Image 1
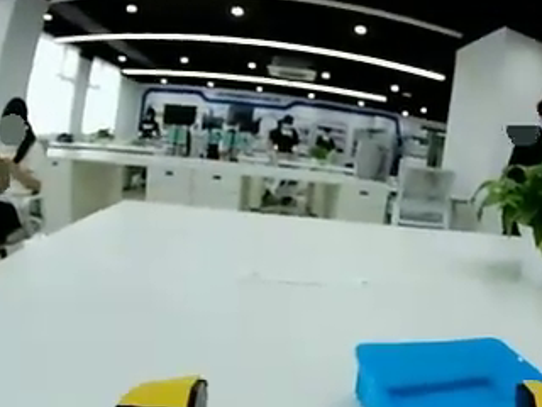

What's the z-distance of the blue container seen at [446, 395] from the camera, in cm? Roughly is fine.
29cm
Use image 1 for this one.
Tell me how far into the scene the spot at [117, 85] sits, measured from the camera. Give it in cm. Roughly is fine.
601cm
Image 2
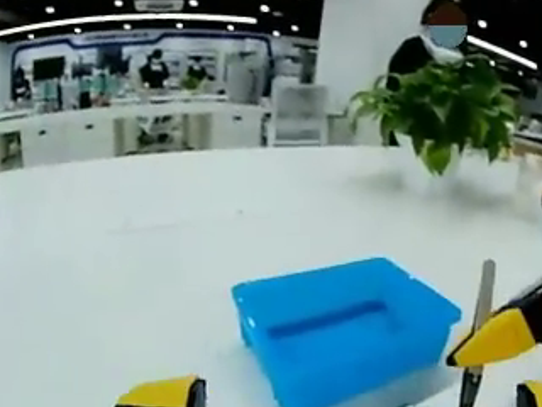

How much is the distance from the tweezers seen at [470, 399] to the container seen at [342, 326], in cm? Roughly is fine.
16cm
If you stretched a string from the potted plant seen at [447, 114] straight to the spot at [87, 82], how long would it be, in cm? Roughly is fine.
538cm
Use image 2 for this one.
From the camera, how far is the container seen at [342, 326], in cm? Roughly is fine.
33cm
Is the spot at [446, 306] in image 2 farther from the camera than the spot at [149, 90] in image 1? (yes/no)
No
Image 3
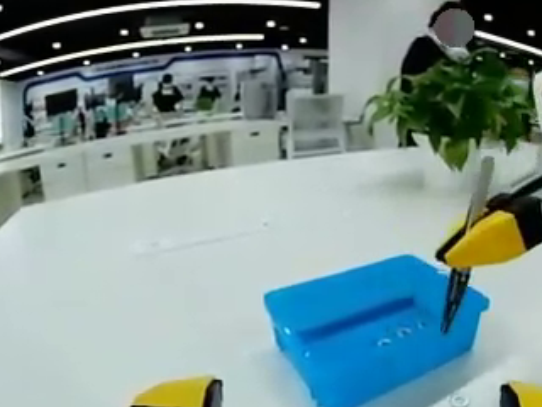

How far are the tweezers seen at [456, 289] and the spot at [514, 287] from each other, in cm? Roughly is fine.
23cm
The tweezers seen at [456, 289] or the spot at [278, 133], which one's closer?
The tweezers seen at [456, 289]
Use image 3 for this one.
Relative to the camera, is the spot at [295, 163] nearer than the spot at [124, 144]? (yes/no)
Yes
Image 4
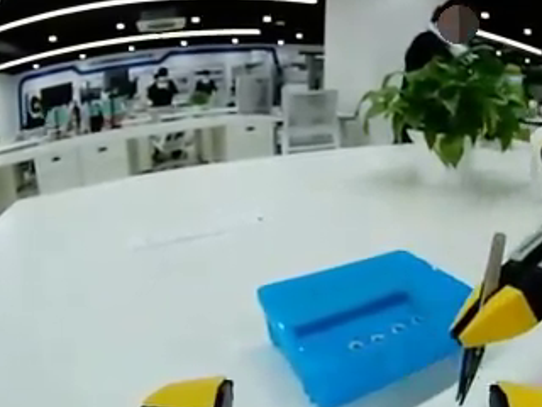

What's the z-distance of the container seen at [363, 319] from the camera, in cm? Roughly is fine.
33cm
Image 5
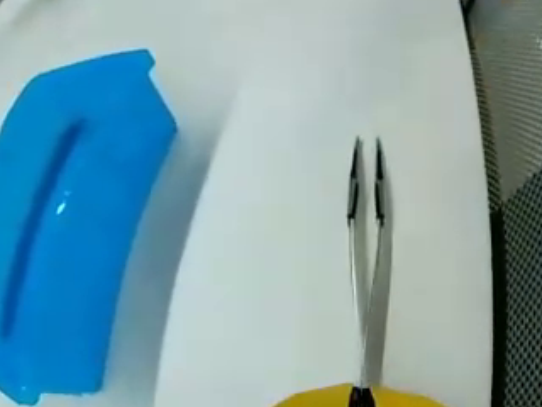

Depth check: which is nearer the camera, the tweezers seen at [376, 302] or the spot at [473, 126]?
The tweezers seen at [376, 302]
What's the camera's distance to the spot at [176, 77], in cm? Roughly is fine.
23cm
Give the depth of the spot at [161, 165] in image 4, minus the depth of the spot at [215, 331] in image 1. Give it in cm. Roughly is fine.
398cm
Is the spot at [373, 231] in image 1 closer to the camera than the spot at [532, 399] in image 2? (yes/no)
No
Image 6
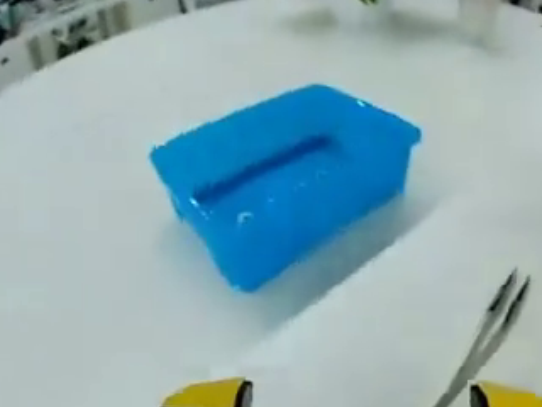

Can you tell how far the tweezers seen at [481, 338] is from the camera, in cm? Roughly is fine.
17cm
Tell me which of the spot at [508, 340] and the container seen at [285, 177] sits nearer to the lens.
The spot at [508, 340]
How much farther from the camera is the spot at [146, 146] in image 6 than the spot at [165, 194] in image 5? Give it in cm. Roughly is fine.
18cm
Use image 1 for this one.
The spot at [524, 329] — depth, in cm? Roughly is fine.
42cm
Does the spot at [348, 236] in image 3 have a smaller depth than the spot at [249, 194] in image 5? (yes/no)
No
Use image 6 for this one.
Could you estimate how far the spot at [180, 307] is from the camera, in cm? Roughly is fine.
21cm
